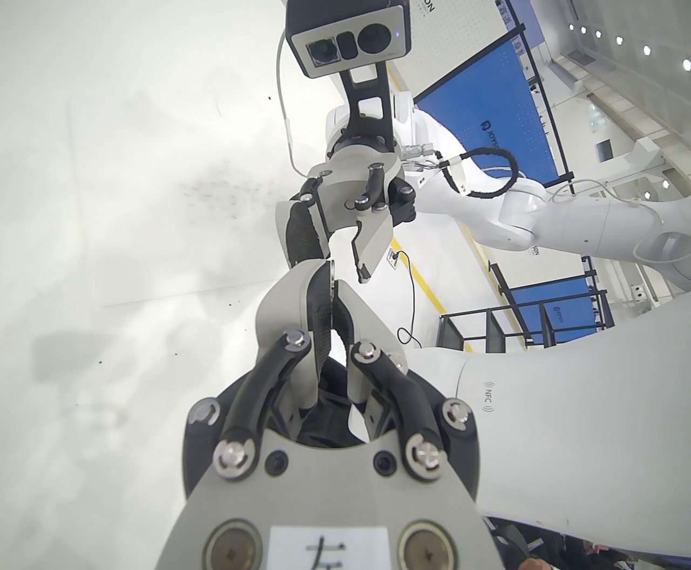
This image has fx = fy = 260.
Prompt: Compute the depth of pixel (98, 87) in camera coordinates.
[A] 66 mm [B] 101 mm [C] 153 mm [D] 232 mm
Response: [D]

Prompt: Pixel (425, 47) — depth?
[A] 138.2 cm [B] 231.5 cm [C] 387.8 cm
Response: [B]

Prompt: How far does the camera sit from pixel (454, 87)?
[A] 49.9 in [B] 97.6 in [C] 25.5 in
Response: [B]

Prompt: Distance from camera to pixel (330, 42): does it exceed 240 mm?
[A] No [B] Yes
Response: [A]

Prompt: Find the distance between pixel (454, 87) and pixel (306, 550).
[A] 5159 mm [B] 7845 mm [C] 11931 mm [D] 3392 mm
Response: [D]

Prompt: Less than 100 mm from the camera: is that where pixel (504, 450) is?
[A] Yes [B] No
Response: [B]

